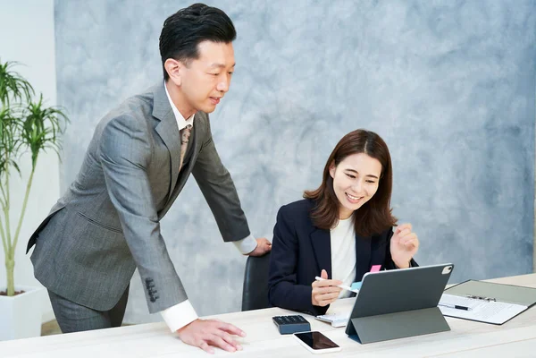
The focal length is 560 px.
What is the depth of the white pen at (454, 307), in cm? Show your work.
Opposite edges: (438, 304), (469, 308)
Actual span parallel to the image plane ≈ 10.4 cm
Span in pixels = √((469 − 438)² + (308 − 304)²) = 31 px
Depth = focal length × actual span / span in pixels = 560 × 10.4 / 31 = 187.9 cm
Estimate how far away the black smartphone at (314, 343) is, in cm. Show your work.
Opposite edges: (293, 334), (340, 348)
Actual span parallel to the image plane ≈ 12.8 cm
Span in pixels = √((340 − 293)² + (348 − 334)²) = 49 px
Depth = focal length × actual span / span in pixels = 560 × 12.8 / 49 = 146.3 cm
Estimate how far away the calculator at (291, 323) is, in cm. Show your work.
Opposite edges: (275, 325), (310, 323)
Actual span parallel to the image plane ≈ 9.6 cm
Span in pixels = √((310 − 275)² + (325 − 323)²) = 35 px
Depth = focal length × actual span / span in pixels = 560 × 9.6 / 35 = 153.6 cm
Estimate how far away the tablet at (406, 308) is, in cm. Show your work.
Opposite edges: (345, 333), (446, 321)
Actual span parallel to the image plane ≈ 28.0 cm
Span in pixels = √((446 − 345)² + (333 − 321)²) = 102 px
Depth = focal length × actual span / span in pixels = 560 × 28.0 / 102 = 153.7 cm
